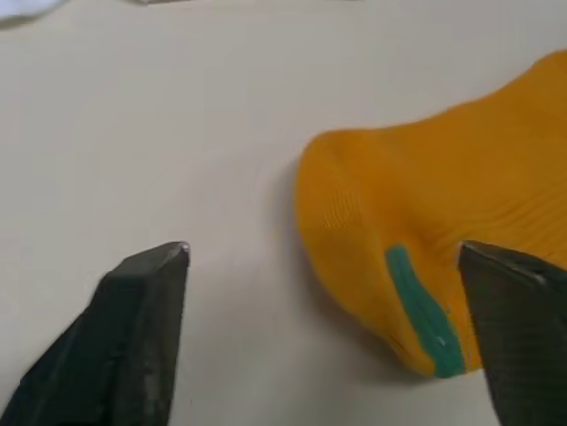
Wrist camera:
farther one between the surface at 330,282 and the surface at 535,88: The surface at 535,88
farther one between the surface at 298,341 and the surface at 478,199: The surface at 478,199
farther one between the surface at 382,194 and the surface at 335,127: The surface at 335,127
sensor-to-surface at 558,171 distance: 19.0 centimetres
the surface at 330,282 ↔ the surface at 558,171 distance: 10.7 centimetres
